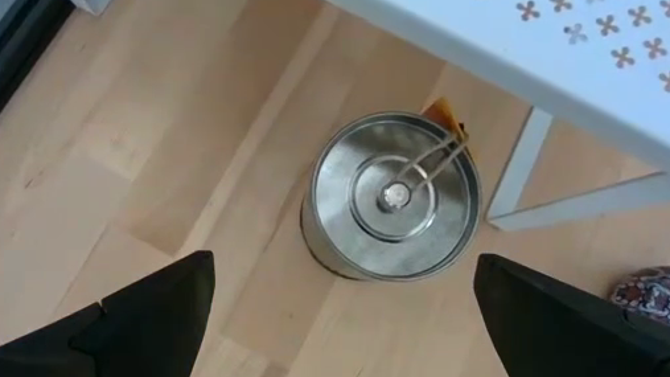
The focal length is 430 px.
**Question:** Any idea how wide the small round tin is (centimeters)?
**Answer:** My estimate is 8.1 cm.

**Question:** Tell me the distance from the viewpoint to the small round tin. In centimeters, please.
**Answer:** Looks like 19.3 cm.

